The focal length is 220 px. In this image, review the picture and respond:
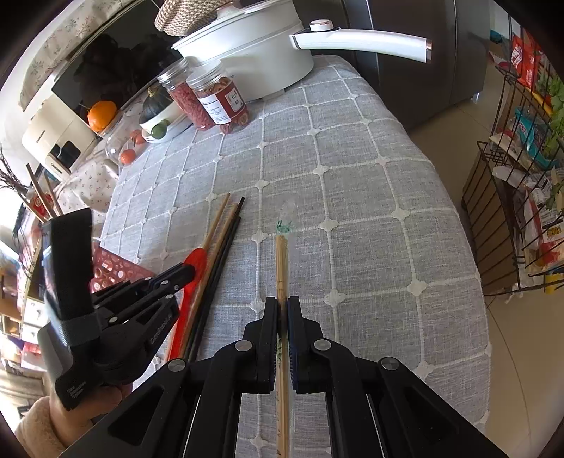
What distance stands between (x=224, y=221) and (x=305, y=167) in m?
0.11

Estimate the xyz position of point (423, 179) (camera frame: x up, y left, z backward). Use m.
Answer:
(0.071, -0.146, -0.184)

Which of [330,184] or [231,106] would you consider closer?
[330,184]

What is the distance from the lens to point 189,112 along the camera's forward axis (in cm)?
30.3

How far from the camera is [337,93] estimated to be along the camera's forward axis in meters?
0.27

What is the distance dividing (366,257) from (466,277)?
99 mm

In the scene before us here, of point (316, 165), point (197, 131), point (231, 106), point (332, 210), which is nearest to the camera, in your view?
point (332, 210)

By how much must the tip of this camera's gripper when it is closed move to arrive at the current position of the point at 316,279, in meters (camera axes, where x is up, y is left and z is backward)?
(0.008, -0.027, -0.059)

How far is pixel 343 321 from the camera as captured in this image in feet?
0.55

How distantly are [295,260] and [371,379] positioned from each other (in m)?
0.15

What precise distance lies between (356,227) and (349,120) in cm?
15.7

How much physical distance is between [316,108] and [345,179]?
145 mm

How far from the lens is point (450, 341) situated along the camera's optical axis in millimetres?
126

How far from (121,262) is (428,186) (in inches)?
13.83

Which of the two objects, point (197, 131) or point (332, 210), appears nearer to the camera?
point (332, 210)

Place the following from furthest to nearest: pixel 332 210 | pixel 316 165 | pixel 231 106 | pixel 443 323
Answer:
pixel 231 106 → pixel 316 165 → pixel 332 210 → pixel 443 323

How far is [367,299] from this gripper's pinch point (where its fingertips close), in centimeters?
7.8

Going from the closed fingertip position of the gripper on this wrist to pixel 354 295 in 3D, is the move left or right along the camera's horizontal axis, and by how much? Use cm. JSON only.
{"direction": "right", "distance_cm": 5.8}

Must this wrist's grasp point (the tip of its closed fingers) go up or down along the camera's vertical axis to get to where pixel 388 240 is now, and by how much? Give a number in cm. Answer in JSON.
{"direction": "up", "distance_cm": 4.3}

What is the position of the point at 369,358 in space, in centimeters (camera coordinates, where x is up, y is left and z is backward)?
(-8.8, -6.8, -14.8)

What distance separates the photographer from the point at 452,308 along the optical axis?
136 millimetres

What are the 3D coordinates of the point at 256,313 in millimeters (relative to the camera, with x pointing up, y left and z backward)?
(-60, 26, -195)

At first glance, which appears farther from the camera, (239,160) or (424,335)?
(239,160)

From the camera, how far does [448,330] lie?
13.0 cm

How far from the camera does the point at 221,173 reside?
0.28 meters

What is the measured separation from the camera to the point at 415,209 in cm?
17.7

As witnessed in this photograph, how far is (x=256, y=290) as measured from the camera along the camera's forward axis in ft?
0.67
